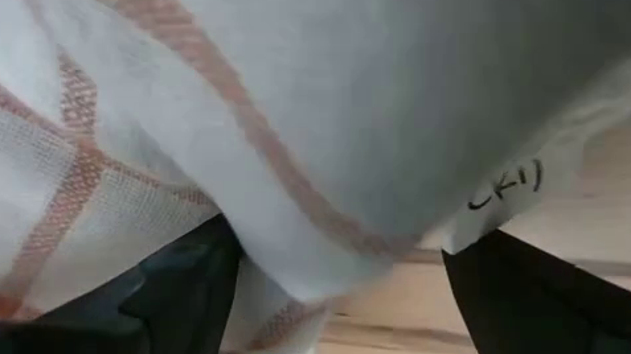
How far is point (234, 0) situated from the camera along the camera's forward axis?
2.92 inches

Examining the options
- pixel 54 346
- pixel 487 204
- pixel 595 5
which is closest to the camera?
pixel 54 346

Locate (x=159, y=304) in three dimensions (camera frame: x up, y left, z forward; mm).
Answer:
(-18, 22, 62)

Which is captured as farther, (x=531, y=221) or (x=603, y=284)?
(x=531, y=221)

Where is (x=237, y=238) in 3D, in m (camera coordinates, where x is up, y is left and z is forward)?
(-0.013, 0.017, 0.095)

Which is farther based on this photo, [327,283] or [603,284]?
[327,283]

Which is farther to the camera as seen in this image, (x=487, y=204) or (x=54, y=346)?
(x=487, y=204)

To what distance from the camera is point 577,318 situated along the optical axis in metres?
0.066

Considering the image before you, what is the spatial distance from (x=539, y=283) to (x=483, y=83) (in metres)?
0.035

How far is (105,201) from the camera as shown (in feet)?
0.357

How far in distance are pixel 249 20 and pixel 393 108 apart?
3.0 cm

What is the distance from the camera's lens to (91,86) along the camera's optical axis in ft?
0.305

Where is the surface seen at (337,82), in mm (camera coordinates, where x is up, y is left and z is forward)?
(17, -4, 76)

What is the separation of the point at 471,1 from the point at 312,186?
1.70 inches

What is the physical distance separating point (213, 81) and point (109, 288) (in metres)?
0.041

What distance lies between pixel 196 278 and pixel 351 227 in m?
0.032

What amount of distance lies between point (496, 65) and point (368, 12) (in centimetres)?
2.4

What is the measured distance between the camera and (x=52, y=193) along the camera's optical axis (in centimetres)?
11.0

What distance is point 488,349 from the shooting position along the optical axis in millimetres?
91

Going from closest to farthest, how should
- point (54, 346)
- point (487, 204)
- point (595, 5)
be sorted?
1. point (54, 346)
2. point (595, 5)
3. point (487, 204)

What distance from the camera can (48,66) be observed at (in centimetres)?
9.4

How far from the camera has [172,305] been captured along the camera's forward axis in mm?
64

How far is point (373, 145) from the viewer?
0.080 meters
